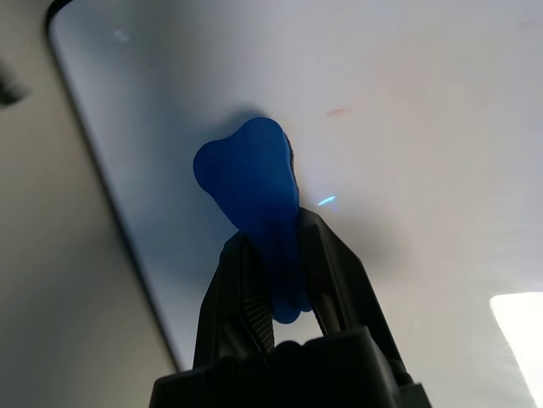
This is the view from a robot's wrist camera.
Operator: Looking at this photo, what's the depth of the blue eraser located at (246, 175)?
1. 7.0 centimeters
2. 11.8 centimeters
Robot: 2.
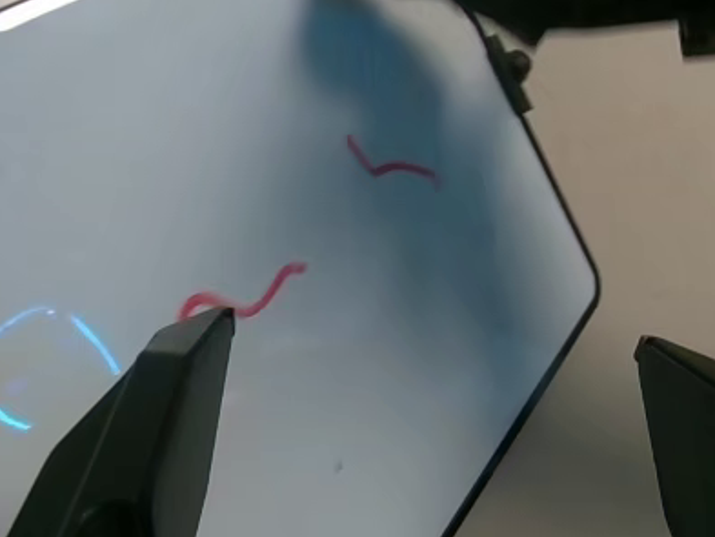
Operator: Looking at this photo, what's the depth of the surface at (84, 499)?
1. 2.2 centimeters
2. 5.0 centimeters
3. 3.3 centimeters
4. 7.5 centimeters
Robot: 4.
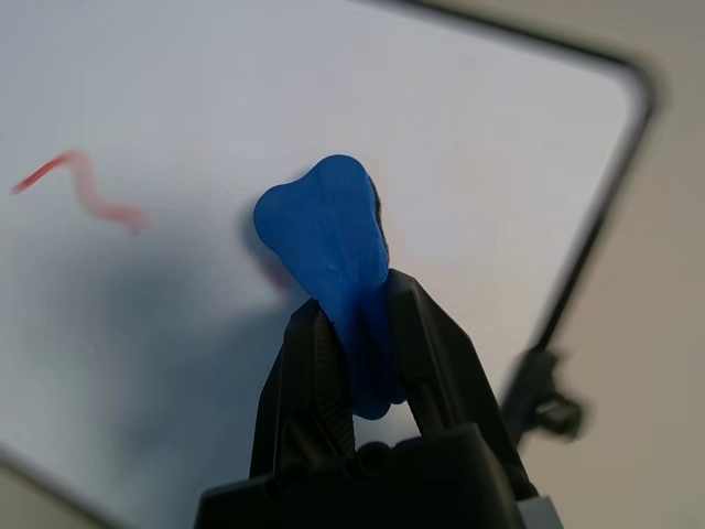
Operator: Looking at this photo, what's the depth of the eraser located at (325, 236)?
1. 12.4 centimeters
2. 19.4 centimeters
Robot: 1.
